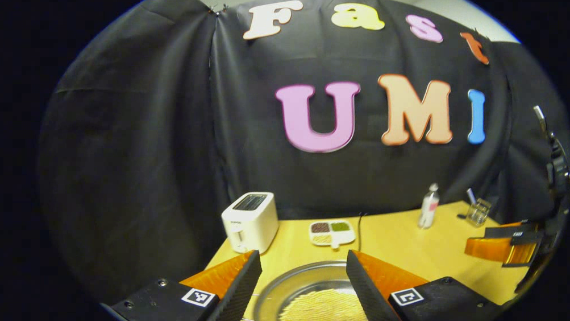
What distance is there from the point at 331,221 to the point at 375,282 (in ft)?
1.955

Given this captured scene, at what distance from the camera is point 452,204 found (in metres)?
0.572

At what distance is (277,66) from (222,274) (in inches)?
28.92

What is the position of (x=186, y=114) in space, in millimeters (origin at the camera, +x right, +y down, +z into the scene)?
(-363, -196, 575)

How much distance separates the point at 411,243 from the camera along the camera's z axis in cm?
42.1

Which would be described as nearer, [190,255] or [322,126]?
[190,255]

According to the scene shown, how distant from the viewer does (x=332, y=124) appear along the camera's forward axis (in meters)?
0.638

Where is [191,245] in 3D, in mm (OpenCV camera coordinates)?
(-325, 311, 489)

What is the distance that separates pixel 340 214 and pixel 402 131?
0.464m

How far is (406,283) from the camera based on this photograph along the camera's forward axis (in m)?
0.064

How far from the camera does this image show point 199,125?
2.127 ft

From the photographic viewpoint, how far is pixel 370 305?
60mm

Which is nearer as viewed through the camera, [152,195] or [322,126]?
[152,195]

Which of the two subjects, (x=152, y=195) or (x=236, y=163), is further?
(x=236, y=163)

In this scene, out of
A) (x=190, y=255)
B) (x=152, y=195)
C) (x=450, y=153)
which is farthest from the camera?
(x=450, y=153)

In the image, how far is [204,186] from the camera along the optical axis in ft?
2.139

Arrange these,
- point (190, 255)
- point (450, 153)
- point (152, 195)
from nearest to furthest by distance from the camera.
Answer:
point (152, 195) < point (190, 255) < point (450, 153)

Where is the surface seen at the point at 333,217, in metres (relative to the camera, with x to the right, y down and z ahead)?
(0.205, 0.276, 0.727)

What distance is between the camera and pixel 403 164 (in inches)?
23.69

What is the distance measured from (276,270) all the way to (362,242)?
0.291m

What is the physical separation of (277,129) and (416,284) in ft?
2.235

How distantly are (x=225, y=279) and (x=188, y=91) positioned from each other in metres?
0.706

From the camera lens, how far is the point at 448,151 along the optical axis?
20.91 inches
